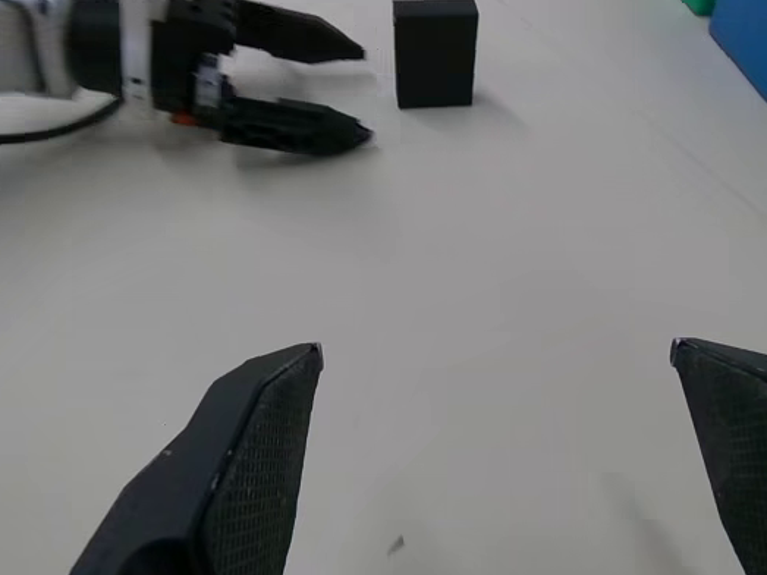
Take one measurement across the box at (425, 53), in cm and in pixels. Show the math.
True span ~ 4.6 cm
Endpoints: (395, 54), (476, 52)
Apparent span = sqrt((476 - 395)**2 + (54 - 52)**2) = 81 px
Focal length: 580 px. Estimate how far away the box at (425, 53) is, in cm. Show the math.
Depth = focal length * true span / apparent span = 580 * 4.6 / 81 = 32.9 cm
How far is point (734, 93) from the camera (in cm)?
37.3
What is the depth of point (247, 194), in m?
0.296
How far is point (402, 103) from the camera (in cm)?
34.6
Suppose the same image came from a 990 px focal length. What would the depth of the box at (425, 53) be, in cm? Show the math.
Depth = focal length * true span / apparent span = 990 * 4.6 / 81 = 56.2 cm
